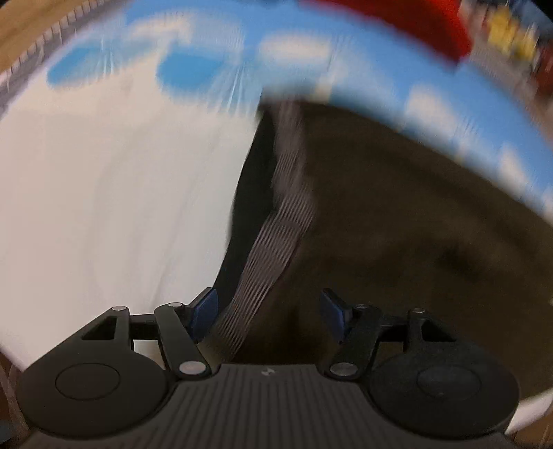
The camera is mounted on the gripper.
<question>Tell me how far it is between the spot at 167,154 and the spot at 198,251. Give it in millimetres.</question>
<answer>~127 mm</answer>
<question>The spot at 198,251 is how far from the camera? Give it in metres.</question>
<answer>~0.247 m</answer>
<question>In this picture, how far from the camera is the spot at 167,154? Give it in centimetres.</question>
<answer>~27.9 cm</answer>
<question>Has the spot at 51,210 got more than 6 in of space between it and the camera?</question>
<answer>yep</answer>
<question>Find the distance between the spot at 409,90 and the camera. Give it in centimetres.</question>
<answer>~43.8 cm</answer>
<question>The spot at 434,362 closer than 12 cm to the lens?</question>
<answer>yep</answer>
